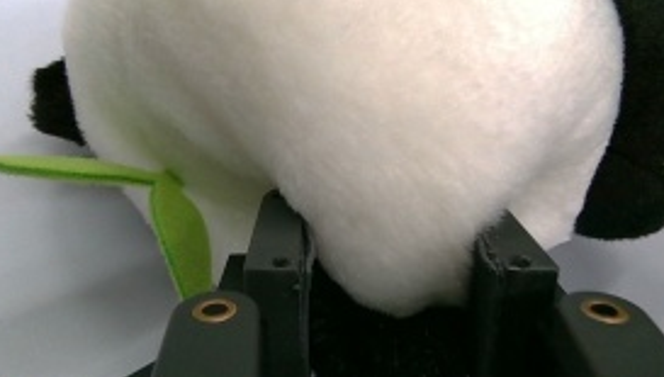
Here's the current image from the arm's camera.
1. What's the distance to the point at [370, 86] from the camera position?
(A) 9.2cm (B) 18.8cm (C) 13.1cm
A
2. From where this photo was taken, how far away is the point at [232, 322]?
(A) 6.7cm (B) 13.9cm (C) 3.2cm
A
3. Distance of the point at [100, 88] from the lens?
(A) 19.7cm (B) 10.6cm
B
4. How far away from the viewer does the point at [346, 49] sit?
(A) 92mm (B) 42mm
A
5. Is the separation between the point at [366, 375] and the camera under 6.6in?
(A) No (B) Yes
B
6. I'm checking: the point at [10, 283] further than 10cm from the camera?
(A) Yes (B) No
A
